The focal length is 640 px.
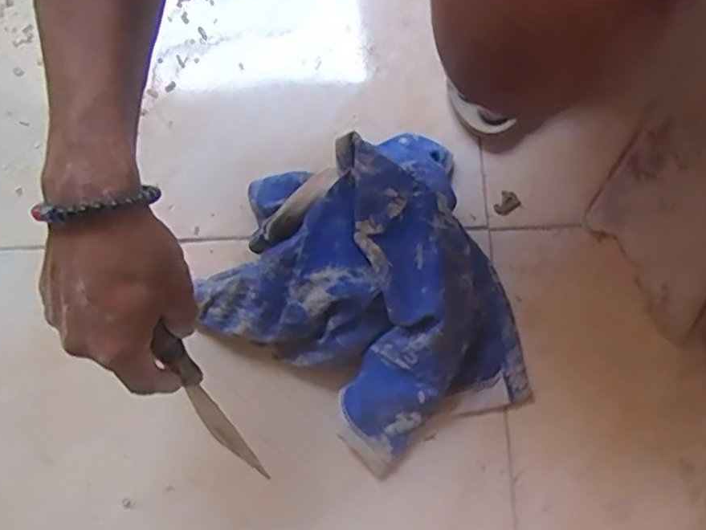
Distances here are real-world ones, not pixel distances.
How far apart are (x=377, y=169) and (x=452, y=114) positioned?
0.465 ft

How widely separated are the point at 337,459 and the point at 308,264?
0.176 m

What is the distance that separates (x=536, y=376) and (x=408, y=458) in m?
0.130

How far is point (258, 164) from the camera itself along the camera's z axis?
598 mm

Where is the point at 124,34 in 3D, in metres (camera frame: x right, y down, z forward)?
(-0.122, -0.124, 0.336)

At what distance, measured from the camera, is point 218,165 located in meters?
0.598

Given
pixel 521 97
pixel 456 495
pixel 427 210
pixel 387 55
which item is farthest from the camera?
pixel 387 55

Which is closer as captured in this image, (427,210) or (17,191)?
(427,210)

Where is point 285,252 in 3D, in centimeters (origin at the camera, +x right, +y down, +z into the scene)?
(-5.4, -1.0, 51.3)

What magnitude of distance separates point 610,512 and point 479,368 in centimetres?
15.6

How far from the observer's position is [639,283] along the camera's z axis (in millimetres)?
574

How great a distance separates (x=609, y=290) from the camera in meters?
0.574

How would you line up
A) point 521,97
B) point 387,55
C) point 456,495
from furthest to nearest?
point 387,55, point 456,495, point 521,97

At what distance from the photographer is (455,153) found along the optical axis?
595 mm

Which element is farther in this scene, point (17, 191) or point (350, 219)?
point (17, 191)

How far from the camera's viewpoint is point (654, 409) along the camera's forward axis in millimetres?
558

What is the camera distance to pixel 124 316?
34.0 cm

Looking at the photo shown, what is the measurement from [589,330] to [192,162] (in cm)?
39.0

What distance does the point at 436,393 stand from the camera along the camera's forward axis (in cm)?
52.6

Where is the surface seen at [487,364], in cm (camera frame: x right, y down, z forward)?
(11.6, 8.5, 56.1)

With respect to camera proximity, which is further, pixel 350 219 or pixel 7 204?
pixel 7 204

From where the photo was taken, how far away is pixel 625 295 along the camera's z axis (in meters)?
0.573

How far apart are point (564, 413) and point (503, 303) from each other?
0.105m
